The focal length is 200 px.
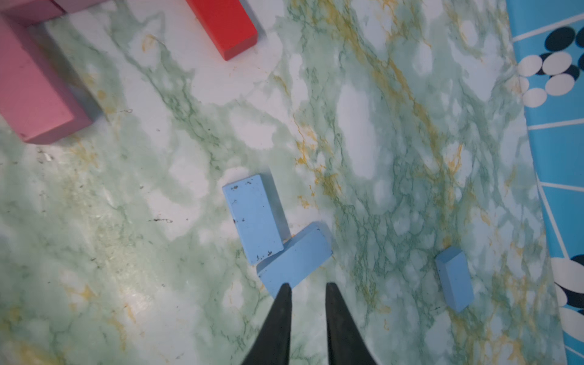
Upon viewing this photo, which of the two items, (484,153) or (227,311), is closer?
(227,311)

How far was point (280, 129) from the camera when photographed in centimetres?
17.6

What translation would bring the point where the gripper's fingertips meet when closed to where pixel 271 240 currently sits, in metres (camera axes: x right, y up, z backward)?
(-0.026, 0.004, -0.068)

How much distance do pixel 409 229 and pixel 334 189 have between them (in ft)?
0.336

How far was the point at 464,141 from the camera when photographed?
0.816ft

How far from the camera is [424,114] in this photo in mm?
226

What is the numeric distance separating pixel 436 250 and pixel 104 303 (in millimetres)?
312

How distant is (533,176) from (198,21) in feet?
1.502

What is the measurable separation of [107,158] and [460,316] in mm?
399

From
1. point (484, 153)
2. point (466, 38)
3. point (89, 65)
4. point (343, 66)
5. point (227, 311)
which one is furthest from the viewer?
point (484, 153)

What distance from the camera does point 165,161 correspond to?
0.493 ft

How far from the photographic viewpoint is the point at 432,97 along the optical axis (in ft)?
0.750

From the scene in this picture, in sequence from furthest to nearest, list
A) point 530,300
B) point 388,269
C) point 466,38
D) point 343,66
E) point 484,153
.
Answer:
point 530,300
point 484,153
point 466,38
point 388,269
point 343,66

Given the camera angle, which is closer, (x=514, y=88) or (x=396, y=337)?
(x=396, y=337)

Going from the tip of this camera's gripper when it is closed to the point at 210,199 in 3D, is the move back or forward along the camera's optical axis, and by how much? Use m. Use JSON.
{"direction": "forward", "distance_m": 0.066}

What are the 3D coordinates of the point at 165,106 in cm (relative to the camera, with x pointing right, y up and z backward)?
(-10.1, 4.9, -14.8)

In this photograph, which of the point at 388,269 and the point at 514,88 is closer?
the point at 388,269

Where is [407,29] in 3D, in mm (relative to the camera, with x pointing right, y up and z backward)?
(108, 145, -213)

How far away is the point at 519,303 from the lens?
0.304 metres

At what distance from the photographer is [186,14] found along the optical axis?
5.90 inches

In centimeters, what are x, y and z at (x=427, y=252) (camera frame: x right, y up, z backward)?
(14.4, -8.1, -23.7)

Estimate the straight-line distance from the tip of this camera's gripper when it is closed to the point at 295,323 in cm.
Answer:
12.0

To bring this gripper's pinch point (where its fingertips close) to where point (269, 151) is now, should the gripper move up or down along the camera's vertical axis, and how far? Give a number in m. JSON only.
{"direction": "up", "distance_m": 0.072}

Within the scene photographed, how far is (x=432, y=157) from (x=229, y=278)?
9.38 inches

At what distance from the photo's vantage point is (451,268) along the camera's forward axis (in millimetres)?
231

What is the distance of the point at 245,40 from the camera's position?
0.151 m

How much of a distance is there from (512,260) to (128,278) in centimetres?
45.2
